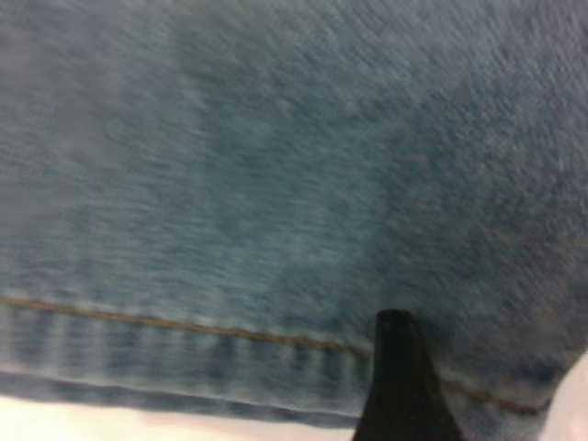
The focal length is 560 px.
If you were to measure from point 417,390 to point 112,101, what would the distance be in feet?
0.23

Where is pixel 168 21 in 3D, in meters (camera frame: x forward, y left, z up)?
(0.094, 0.022, 0.034)

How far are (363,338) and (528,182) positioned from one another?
0.154 feet

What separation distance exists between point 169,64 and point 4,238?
1.96 inches

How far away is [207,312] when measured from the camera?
0.396 ft

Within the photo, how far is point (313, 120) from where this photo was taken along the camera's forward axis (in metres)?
0.10

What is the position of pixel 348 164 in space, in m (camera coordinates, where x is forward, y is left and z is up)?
(0.106, -0.009, 0.012)

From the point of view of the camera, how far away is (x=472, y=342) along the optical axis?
0.12m

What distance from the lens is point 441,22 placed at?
97 millimetres

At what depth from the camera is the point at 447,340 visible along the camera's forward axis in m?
0.12

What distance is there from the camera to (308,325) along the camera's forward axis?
12.2 cm

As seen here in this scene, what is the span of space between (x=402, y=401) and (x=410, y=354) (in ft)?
0.05

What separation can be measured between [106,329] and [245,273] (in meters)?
0.03

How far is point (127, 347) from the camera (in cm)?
12.1

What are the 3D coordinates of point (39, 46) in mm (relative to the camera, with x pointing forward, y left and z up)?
(95, 43, 30)

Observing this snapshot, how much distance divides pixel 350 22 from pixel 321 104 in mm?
14

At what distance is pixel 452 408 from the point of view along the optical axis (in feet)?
0.41

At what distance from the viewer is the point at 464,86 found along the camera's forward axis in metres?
0.10
